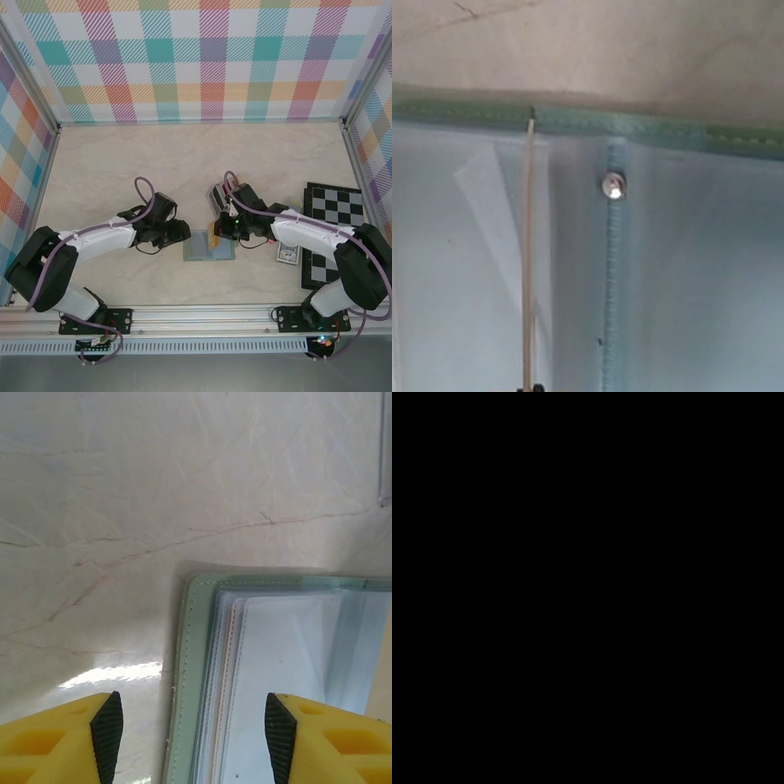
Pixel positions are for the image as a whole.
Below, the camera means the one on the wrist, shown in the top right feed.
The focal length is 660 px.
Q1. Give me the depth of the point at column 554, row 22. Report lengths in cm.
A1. It's about 15.1 cm away.

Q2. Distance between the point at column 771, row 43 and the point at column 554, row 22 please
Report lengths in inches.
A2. Close to 1.9 in.

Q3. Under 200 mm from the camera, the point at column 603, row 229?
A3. yes

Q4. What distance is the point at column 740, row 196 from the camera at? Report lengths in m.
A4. I'd say 0.138 m.

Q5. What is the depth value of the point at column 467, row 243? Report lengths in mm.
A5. Depth: 178 mm.

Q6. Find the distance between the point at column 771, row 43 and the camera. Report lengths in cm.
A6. Its depth is about 12.9 cm.

